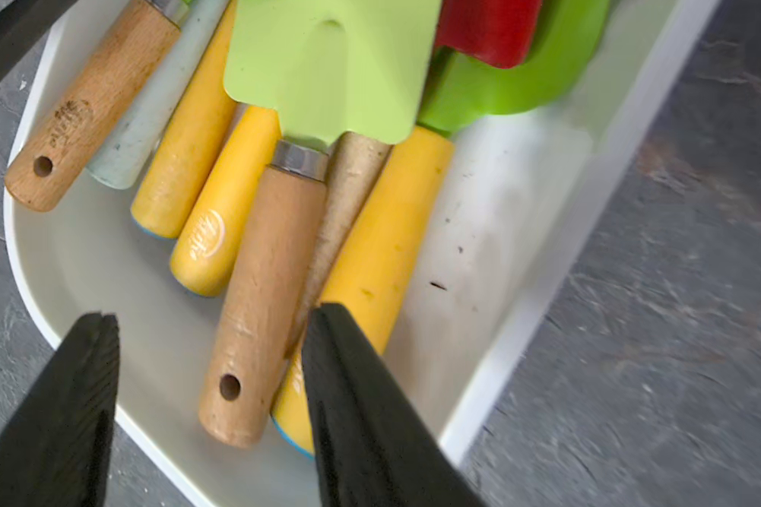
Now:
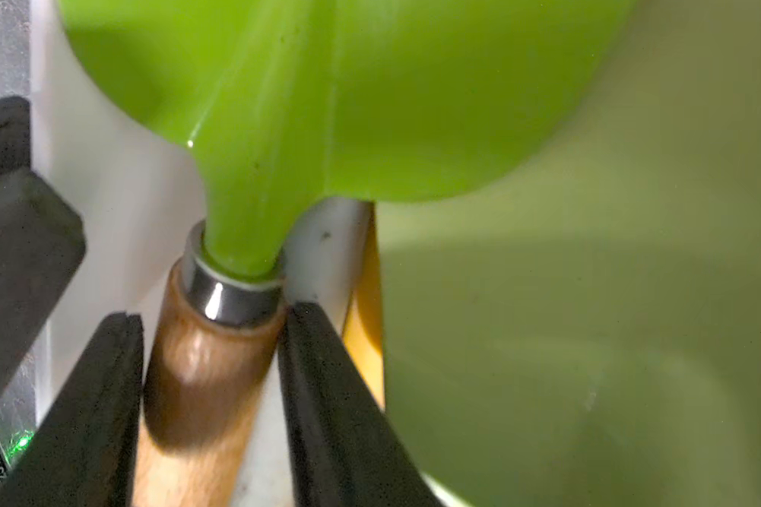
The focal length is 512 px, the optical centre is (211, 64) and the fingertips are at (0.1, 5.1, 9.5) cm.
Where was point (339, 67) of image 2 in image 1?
out of view
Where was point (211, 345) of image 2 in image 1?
[152, 20]
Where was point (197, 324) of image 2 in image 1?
[149, 10]
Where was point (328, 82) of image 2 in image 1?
out of view
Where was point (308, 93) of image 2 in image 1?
out of view
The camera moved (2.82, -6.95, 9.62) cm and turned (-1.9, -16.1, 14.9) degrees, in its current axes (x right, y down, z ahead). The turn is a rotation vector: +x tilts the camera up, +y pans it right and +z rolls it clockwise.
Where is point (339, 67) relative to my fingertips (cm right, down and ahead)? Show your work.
Same point in image 1: out of view, so can't triangulate
Depth: about 7.6 cm
Right of the camera = (x - centre x) * depth / focal length = (339 - 211) * 7.6 / 512 = 1.9 cm
Down from the camera = (y - centre y) * depth / focal length = (67 - 64) * 7.6 / 512 = 0.0 cm
From the fingertips = (right, down, depth) - fingertips = (1.9, 0.0, 7.6) - (0.1, 5.1, 9.5) = (1.8, -5.1, -1.9) cm
Between the fingers? no
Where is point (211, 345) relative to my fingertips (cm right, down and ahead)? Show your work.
Same point in image 1: (152, 20)
Lens distortion: small
With the camera's turn undone = (152, 20) rotated by (1.9, 16.1, -14.9) degrees = (284, 1)
Shift in y = 1 - 345 = -344 px
Pixels from centre = 1 - 64 = -63 px
Depth = (focal length * move down - pixels from centre * move ahead) / shift = (512 * (-6.95) - (-63) * 9.62) / (-344) = (-3558.4 - (-606.06)) / (-344) = -2952.34 / (-344) = 8.6 cm
Right of the camera: about 0.0 cm
Down from the camera: about 4.4 cm
From the fingertips = (right, down, depth) - fingertips = (0.0, 4.4, 8.6) - (0.1, 5.1, 9.5) = (-0.1, -0.7, -0.9) cm
Between the fingers? maybe
